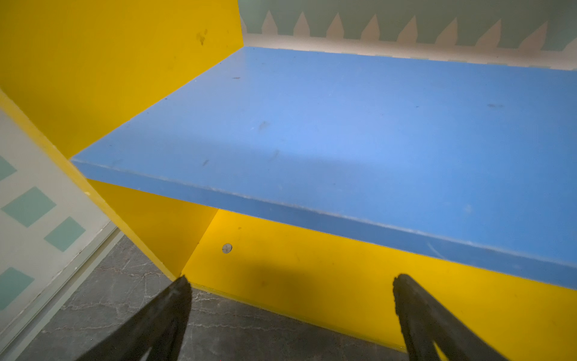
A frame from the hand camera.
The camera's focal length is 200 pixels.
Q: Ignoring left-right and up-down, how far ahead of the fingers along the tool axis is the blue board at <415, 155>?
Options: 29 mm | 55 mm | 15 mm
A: 29 mm
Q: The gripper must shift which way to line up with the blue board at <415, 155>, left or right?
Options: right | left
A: right
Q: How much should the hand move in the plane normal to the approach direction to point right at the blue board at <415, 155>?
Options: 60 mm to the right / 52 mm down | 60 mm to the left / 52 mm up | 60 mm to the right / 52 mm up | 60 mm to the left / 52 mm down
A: 60 mm to the right / 52 mm up
